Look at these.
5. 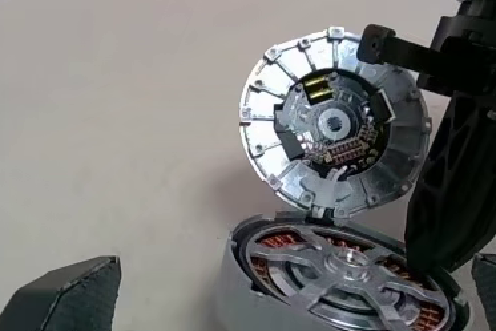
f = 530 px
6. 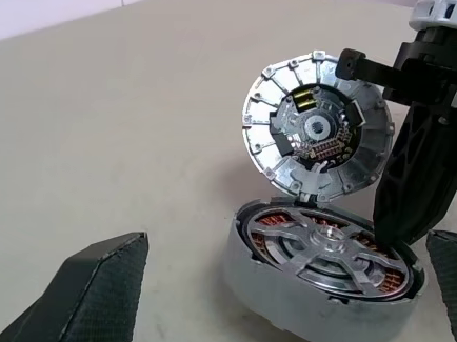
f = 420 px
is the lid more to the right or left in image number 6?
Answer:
right
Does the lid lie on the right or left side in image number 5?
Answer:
right
